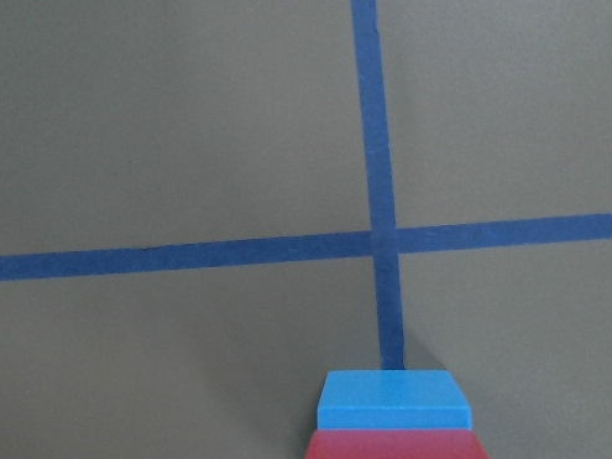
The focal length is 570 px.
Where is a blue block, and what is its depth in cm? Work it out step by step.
Position in the image: (361, 400)
Endpoints: (320, 399), (465, 399)
Span in pixels = 465 − 320 = 145 px
Real span ≈ 4.6 cm
Depth = focal length × real span / span in pixels = 570 × 4.6 / 145 = 18.1 cm
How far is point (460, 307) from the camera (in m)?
0.226
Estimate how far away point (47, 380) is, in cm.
22.9
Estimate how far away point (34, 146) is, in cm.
22.8
